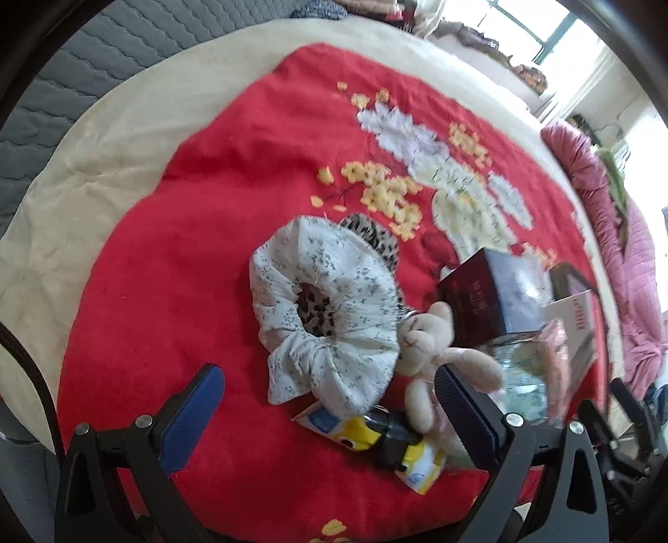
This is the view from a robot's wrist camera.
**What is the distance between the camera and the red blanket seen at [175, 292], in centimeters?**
It's 14.9 centimeters away.

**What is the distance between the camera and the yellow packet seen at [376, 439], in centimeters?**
It's 13.3 centimeters away.

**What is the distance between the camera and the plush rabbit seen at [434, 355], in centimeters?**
It's 14.5 centimeters away.

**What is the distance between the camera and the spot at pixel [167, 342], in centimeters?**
It's 13.8 centimeters away.

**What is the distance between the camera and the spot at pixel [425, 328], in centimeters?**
It's 15.2 centimeters away.

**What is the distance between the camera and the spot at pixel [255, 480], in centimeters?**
It's 12.5 centimeters away.

